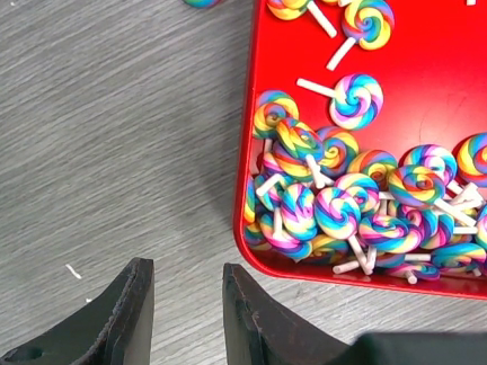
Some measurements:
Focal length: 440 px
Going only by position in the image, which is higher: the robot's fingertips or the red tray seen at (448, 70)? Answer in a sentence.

In the image, the red tray seen at (448, 70) appears higher than the robot's fingertips.

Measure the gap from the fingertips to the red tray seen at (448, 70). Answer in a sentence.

That's about 171 mm.

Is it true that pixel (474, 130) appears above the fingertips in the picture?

Yes.

